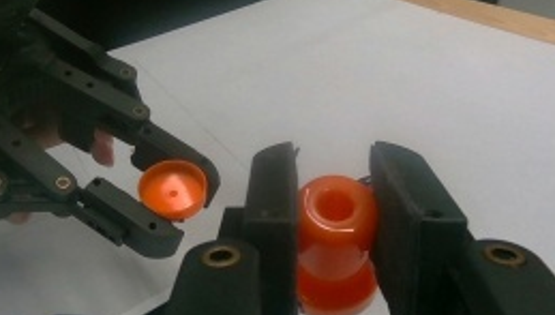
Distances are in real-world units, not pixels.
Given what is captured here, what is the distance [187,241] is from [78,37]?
0.411ft

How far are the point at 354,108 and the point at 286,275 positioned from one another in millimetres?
303

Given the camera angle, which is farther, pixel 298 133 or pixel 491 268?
pixel 298 133

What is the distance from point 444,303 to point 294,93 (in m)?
0.33

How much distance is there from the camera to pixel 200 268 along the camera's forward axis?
0.07m

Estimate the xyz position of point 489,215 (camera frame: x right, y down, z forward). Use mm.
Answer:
(119, 32, 256)

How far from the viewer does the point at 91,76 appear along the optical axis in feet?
0.70

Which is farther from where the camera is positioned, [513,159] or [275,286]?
[513,159]

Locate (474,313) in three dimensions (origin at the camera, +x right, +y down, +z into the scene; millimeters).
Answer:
(27, 22, 63)

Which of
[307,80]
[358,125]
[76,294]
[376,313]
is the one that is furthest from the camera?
[307,80]

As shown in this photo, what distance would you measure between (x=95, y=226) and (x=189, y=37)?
15.04 inches

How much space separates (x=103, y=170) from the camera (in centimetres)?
34.3

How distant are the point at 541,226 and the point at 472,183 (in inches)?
1.84

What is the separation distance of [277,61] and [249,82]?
0.155 feet

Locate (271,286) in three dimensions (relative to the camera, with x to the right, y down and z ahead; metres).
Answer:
(-0.001, 0.021, 0.076)

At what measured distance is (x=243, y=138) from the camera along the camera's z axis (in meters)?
0.35

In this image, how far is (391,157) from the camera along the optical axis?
9.4 centimetres

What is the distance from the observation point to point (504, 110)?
33.7cm

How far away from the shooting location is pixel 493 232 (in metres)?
0.25

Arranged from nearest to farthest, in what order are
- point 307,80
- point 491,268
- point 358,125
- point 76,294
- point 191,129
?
1. point 491,268
2. point 76,294
3. point 358,125
4. point 191,129
5. point 307,80

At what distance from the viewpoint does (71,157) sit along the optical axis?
0.36 m

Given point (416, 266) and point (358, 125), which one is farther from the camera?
point (358, 125)

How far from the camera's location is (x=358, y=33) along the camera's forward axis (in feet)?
1.58
